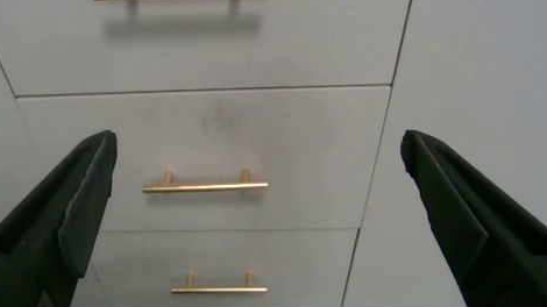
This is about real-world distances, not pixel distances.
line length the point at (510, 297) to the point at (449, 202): 0.027 meters
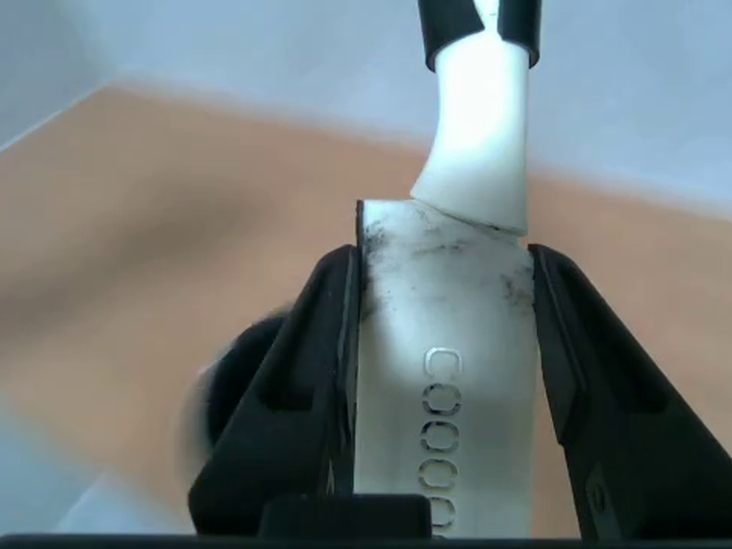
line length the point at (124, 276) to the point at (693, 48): 0.749 meters
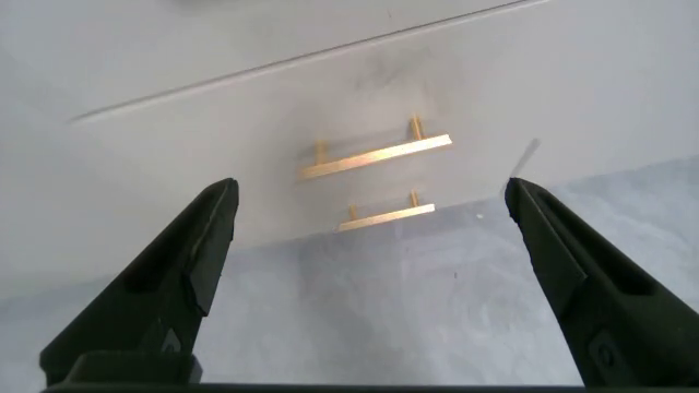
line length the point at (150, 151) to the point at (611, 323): 0.342 meters
